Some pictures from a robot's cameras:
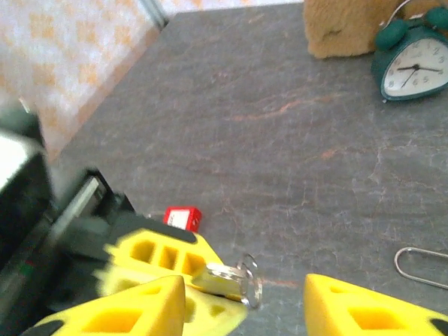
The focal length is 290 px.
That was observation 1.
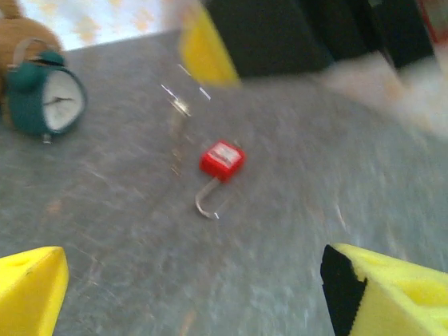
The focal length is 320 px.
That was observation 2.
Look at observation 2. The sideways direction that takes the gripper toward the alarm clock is left.
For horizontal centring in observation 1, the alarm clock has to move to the left.
